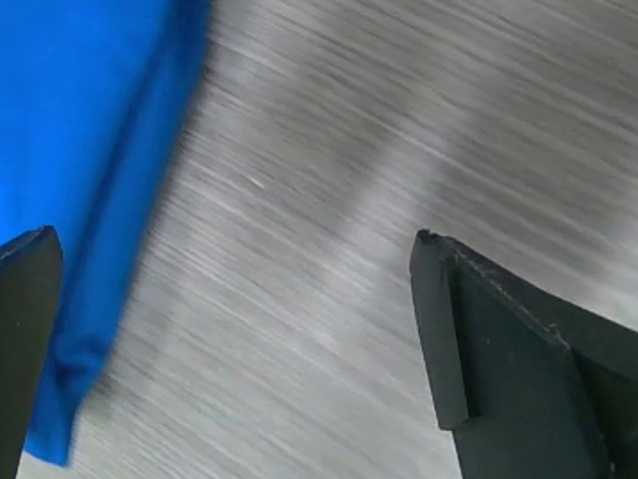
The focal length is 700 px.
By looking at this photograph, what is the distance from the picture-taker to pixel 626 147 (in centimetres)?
17.4

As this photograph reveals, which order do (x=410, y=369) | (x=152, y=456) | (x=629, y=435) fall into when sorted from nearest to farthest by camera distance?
(x=629, y=435)
(x=410, y=369)
(x=152, y=456)

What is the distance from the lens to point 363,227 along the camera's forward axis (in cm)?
19.8

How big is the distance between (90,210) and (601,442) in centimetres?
15.2

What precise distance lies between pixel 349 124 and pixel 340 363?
7.1 centimetres

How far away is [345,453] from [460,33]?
4.99 inches

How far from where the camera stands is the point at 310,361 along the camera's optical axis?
21.4 cm

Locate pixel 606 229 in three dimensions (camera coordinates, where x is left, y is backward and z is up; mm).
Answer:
(-71, -181, 3)

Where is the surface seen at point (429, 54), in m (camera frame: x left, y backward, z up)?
(-0.028, -0.180, 0.048)

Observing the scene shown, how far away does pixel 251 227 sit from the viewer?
8.17 inches

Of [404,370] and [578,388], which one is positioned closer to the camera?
[578,388]

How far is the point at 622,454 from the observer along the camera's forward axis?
7.7 cm

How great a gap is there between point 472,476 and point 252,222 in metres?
0.103

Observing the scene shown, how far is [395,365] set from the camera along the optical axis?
8.14 inches

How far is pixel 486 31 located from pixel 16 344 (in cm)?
13.0

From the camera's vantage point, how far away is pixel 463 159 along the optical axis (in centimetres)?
18.5

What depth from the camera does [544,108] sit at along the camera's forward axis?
0.176 meters

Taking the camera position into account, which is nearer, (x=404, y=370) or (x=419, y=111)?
(x=419, y=111)

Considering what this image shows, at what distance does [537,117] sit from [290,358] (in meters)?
0.099

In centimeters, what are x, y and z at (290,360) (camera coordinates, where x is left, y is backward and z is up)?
(0.9, -21.6, -3.6)

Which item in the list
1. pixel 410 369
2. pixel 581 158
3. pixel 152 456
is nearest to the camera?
pixel 581 158

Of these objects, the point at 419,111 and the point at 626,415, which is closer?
the point at 626,415

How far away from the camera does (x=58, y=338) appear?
214mm
